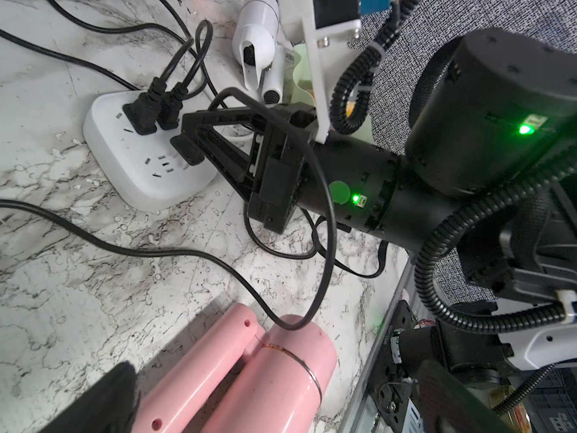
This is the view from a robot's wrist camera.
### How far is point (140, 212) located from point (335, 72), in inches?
About 7.3 inches

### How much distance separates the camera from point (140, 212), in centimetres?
About 23.9 centimetres

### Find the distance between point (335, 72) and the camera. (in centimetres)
About 16.7 centimetres

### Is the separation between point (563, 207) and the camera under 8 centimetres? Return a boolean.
False

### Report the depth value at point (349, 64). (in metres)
About 0.165 metres

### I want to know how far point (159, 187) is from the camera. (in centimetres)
About 22.9 centimetres

